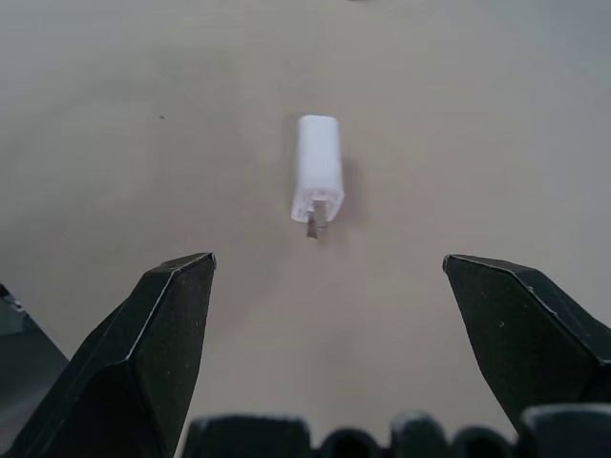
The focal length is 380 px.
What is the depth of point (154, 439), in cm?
6.3
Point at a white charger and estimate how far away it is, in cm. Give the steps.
Location: (319, 176)
Endpoints: (296, 175), (342, 179)
Apparent span = √((342 - 296)² + (179 - 175)²) = 46 px
Real span ≈ 2.4 cm
Distance = focal length × real span / apparent span = 380 × 2.4 / 46 = 19.8 cm
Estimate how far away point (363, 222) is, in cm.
21.3
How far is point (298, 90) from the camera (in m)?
0.25
